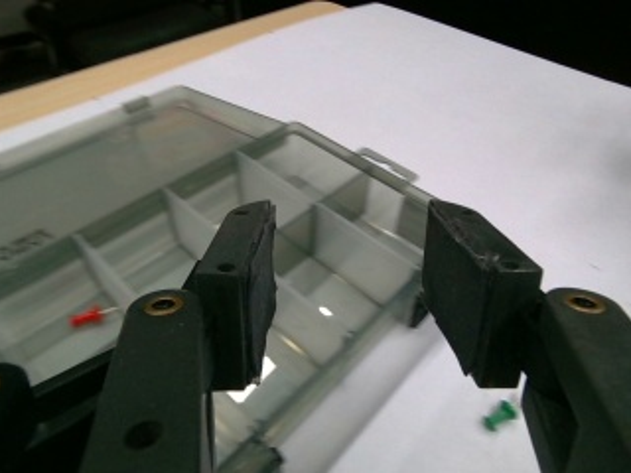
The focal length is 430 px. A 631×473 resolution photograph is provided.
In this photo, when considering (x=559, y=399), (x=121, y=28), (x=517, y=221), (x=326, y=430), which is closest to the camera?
(x=559, y=399)

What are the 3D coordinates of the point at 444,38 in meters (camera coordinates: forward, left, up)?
(0.499, -0.152, 0.234)

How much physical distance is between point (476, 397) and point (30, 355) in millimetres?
205

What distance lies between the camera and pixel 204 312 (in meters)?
0.078

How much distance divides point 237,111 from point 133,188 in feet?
0.303

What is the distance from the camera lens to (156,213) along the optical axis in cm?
23.1

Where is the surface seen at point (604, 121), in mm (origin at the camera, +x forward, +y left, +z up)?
(382, -263, 105)

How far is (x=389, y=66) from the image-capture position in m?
0.435

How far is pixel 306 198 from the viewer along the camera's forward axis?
0.730 feet

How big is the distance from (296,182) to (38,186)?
0.542ft

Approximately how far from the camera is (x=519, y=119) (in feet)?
1.226

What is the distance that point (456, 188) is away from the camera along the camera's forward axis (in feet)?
0.981

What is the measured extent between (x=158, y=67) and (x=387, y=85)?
0.227 metres

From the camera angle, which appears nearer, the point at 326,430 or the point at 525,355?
the point at 525,355

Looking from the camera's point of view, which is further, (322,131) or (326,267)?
(322,131)

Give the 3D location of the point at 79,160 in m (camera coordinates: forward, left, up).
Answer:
(0.293, 0.161, 0.052)

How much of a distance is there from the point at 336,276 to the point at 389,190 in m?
0.059

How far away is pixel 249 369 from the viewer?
0.083 m

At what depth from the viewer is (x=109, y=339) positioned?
0.206 m

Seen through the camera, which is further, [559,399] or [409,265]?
[409,265]

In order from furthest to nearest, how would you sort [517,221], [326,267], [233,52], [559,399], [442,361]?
[233,52] → [517,221] → [326,267] → [442,361] → [559,399]

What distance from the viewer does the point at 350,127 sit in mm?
347

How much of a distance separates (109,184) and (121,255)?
0.219 ft
